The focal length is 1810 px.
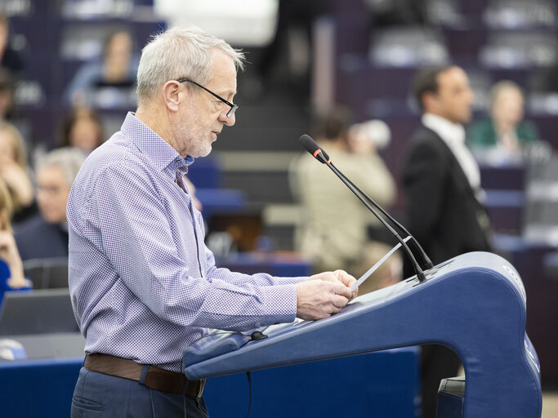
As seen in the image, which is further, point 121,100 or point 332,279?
point 121,100

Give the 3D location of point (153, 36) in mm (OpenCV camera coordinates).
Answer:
(-295, -405, 4251)

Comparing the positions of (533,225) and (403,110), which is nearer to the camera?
(533,225)

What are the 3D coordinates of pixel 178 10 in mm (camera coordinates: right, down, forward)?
(-1253, -2481, 22600)

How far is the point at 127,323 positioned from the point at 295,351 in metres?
0.35

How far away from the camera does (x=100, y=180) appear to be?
11.1 feet

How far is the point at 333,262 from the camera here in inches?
454

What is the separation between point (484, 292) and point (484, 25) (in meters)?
14.6

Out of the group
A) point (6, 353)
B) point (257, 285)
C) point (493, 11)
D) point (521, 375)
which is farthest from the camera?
point (493, 11)

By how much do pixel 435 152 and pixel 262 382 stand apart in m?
3.24

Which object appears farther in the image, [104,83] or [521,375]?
[104,83]

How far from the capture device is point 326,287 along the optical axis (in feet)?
11.2

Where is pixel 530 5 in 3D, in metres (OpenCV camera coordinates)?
(2.53, -2.05, 18.18)

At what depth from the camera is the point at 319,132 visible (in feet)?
38.8

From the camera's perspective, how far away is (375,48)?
16.7m

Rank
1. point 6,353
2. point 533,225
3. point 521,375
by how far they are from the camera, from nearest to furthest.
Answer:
point 521,375 < point 6,353 < point 533,225

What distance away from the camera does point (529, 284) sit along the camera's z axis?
34.6 ft

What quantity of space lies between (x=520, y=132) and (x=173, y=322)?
10493mm

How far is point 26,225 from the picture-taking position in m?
7.85

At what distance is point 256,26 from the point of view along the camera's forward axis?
2280 cm

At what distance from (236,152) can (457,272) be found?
46.4 feet

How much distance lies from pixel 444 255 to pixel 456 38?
981cm

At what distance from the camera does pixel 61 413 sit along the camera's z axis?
15.3 feet
